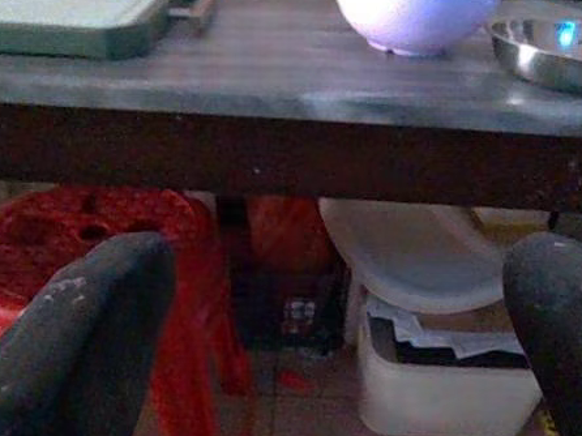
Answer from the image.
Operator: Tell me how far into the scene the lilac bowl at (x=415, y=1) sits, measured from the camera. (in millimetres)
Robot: The lilac bowl at (x=415, y=1) has a depth from the camera of 366 mm.
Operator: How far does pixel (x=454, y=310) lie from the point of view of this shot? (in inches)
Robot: The z-distance from the camera to pixel (x=454, y=310) is 30.5 in.
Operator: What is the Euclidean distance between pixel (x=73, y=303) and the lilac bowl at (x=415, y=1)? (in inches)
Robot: The distance separating pixel (x=73, y=303) and the lilac bowl at (x=415, y=1) is roughly 14.0 in.
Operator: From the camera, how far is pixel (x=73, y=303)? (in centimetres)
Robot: Relative to the camera, pixel (x=73, y=303) sits at a depth of 7.0 cm.
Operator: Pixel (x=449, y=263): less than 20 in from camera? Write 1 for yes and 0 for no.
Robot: 0
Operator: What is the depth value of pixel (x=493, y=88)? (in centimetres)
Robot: The estimated depth of pixel (x=493, y=88) from the camera is 37.0 cm.
